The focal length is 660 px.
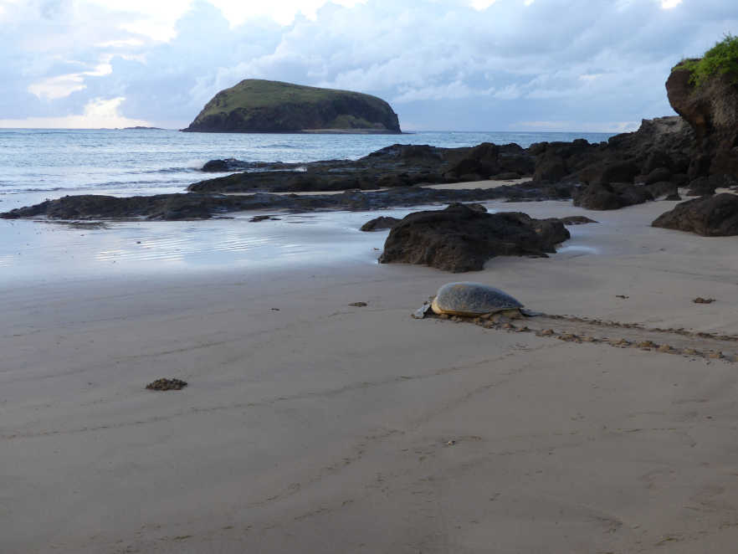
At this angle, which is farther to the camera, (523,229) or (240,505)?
(523,229)

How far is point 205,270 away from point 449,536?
21.2 feet

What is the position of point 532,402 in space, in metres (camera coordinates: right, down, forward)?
(1.02, 0.79, 4.11)

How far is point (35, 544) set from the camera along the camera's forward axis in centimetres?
265

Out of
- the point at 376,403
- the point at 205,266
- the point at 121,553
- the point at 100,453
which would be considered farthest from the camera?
the point at 205,266

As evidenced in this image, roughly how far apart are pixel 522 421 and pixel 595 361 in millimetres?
1304

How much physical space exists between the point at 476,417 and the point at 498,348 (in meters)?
1.45

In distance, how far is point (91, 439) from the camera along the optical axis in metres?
3.59

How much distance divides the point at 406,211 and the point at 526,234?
6.94 meters

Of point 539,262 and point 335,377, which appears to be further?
point 539,262

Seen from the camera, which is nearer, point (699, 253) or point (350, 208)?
point (699, 253)

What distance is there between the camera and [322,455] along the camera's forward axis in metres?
3.43

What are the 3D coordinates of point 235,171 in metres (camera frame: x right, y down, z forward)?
(-6.68, -5.26, 33.00)

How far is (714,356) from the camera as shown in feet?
15.9

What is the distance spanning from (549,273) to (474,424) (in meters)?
4.79

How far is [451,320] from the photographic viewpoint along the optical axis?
6.08 metres

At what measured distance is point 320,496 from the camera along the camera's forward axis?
3014 millimetres

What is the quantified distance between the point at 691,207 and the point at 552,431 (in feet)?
29.5

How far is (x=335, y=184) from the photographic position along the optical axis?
2117 cm

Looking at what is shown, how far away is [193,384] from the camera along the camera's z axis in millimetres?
4438

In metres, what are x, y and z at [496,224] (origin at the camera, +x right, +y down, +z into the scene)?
(1.88, -0.77, 9.73)

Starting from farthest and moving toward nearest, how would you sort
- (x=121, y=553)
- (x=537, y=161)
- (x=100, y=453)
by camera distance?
(x=537, y=161)
(x=100, y=453)
(x=121, y=553)

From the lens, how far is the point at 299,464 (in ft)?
11.0
